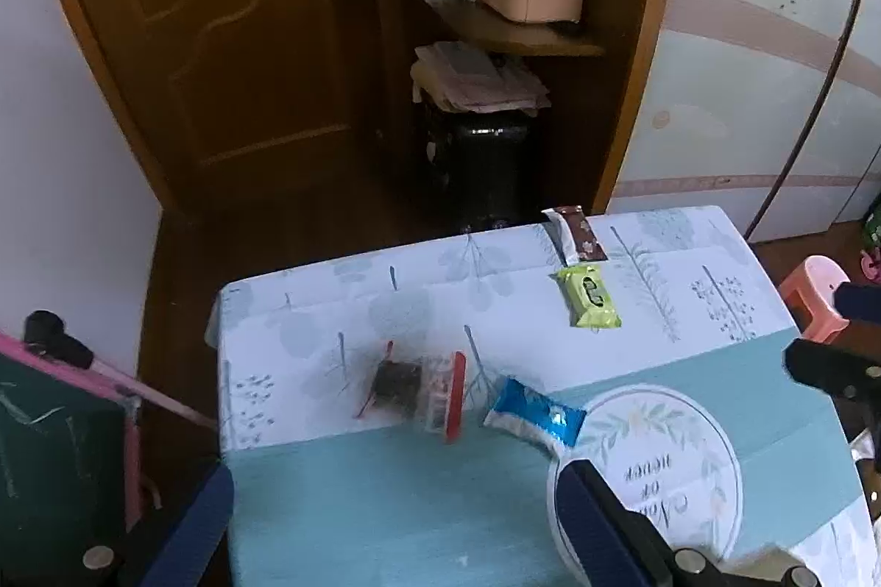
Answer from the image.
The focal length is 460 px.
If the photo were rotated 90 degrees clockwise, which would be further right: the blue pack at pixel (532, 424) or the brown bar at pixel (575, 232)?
the brown bar
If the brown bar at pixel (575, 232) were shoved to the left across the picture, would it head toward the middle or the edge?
the middle
